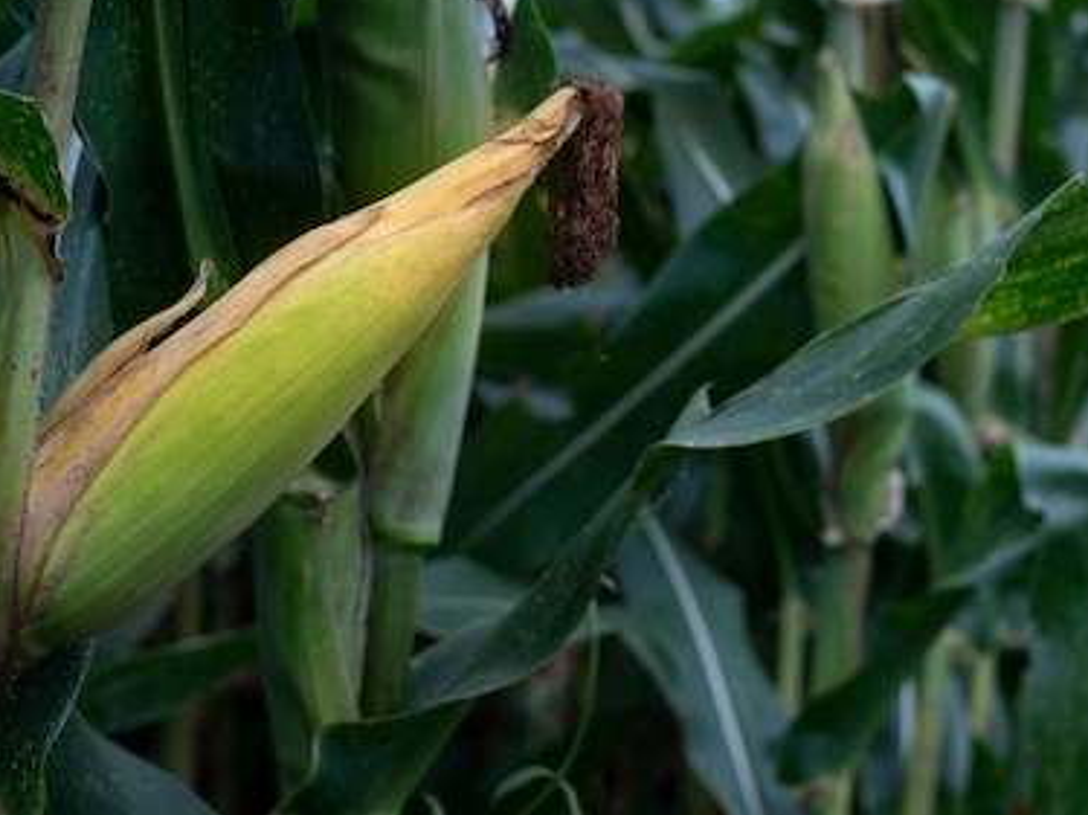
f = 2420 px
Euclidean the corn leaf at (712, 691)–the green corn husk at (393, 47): 43 cm
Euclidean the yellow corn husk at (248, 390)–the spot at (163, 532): 5 cm
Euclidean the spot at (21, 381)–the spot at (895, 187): 50 cm
